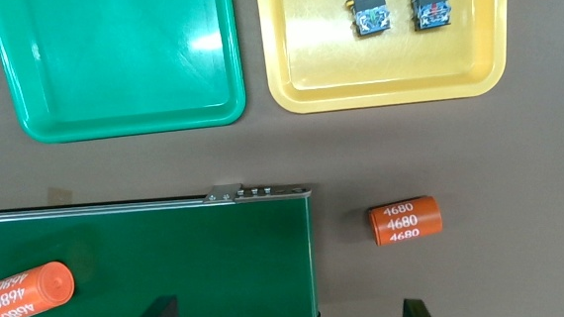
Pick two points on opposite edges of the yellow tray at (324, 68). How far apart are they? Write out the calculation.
Physical size: about 26.5 cm
Edges: (261, 21), (505, 21)
Size in the image = 505 - 261 = 244 px
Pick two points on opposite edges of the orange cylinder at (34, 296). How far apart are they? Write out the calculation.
Physical size: about 4.0 cm
Edges: (26, 272), (40, 312)
Size in the image = sqrt((40 - 26)^2 + (312 - 272)^2) = 42 px
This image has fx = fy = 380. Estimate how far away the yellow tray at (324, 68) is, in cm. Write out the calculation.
Distance = focal length * physical size / size in the image = 380 * 26.5 / 244 = 41.3 cm
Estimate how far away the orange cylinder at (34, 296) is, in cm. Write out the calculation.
Distance = focal length * physical size / size in the image = 380 * 4.0 / 42 = 36.2 cm
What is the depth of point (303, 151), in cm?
46.2
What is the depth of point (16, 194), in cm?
46.2
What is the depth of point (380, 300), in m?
0.514
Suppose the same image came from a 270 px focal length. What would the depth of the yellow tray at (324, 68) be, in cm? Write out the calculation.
Distance = focal length * physical size / size in the image = 270 * 26.5 / 244 = 29.3 cm
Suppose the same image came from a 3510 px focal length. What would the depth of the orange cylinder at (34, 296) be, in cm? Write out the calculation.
Distance = focal length * physical size / size in the image = 3510 * 4.0 / 42 = 334.3 cm
